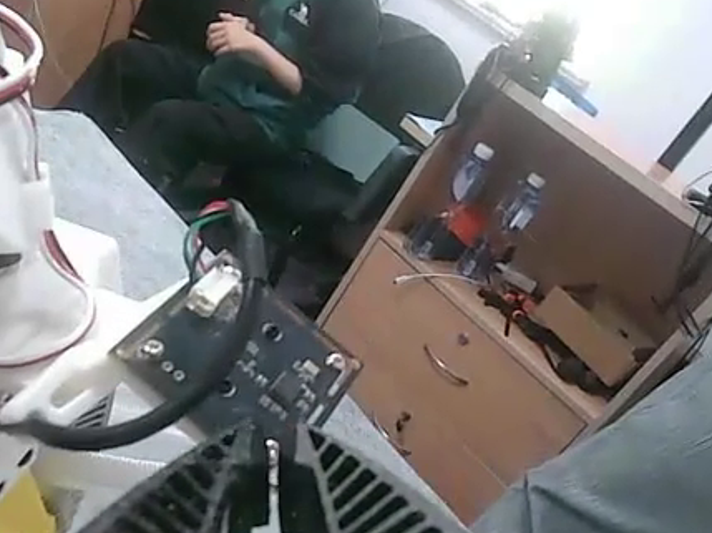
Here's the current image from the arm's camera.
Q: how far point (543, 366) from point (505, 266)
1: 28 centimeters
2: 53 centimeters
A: 1
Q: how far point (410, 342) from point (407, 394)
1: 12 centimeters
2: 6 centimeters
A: 1
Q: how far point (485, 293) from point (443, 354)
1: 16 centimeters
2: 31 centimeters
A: 1
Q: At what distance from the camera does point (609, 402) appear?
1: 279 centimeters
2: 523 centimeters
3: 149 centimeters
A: 3
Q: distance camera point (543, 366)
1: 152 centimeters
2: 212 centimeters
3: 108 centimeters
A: 1
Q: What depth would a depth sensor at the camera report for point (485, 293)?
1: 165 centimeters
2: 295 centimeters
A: 1
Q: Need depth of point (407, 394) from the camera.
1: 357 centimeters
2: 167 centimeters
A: 2
